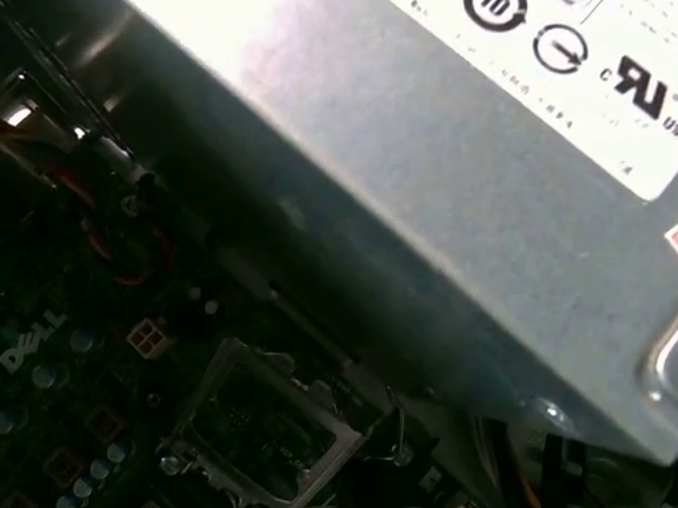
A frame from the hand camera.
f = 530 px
Question: The white label at pixel (597, 101) to pixel (280, 58), how far (inches)?
Answer: 1.3 inches

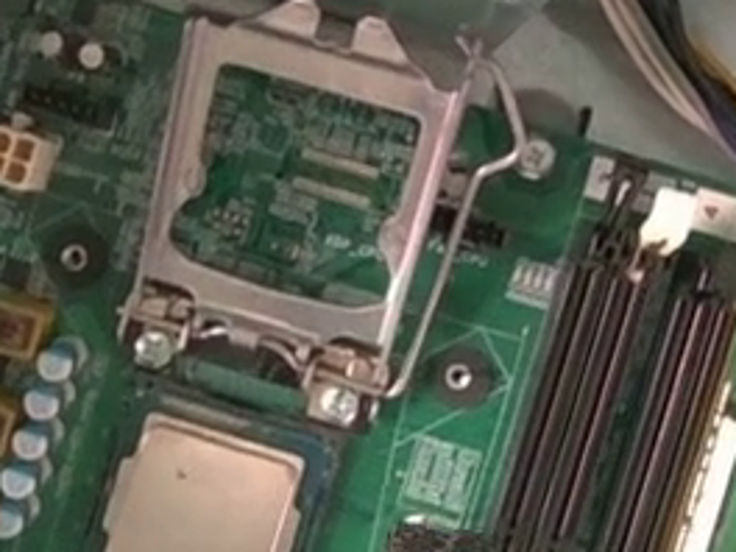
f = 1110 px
Question: The load plate at pixel (302, 190) to the cpu at pixel (210, 514), how far (inches)?
Answer: 2.4 inches

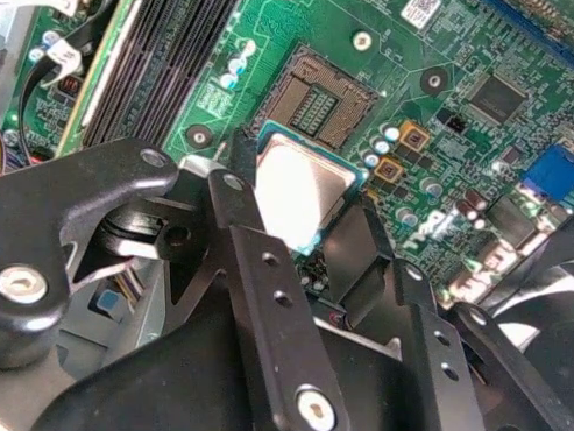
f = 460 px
Question: The small white sticker at pixel (418, 7) to pixel (550, 355), how far (inches)?
Answer: 5.5 inches

